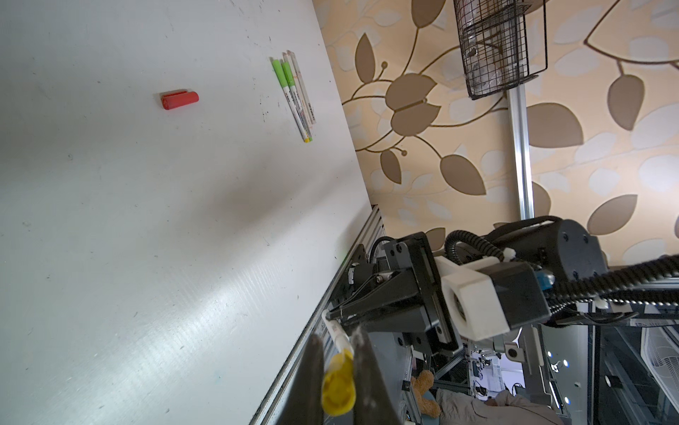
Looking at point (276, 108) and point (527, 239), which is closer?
point (527, 239)

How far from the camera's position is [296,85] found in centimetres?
46.8

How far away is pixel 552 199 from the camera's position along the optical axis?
0.618 meters

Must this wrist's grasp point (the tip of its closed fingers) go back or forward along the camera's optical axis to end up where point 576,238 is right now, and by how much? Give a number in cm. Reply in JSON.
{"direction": "forward", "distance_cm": 9.6}

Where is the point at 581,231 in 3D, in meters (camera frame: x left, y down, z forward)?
(-0.202, 0.015, 0.196)

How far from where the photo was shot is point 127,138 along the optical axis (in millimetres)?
222

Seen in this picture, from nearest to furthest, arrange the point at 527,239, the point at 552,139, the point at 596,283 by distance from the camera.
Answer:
the point at 596,283 < the point at 527,239 < the point at 552,139

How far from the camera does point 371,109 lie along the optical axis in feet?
2.318

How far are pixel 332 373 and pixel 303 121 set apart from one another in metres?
0.458

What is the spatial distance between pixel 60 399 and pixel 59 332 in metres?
0.043

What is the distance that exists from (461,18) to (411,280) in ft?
1.716

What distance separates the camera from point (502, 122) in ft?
1.962

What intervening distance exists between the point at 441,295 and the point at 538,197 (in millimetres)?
623

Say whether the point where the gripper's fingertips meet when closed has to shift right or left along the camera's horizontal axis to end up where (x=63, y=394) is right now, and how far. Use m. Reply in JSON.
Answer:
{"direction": "left", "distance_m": 0.197}

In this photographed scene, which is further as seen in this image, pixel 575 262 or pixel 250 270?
pixel 250 270

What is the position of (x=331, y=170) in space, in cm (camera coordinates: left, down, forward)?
(1.7, -9.2, 56.0)

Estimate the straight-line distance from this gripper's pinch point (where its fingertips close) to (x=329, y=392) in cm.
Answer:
1.9

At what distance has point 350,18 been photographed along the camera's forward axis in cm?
63.7

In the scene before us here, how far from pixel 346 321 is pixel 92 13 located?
0.341 m

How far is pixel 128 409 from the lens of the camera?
0.651 feet

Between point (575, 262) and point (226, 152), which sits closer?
point (575, 262)

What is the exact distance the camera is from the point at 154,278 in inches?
8.89

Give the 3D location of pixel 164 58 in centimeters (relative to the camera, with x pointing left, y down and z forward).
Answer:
(19.3, -15.9, 26.2)

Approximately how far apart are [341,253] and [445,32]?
0.556m

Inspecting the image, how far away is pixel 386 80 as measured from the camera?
663 millimetres

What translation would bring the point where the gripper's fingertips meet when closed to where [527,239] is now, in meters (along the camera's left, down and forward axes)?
(-0.163, -0.029, 0.109)

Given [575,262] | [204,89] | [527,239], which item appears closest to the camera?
[575,262]
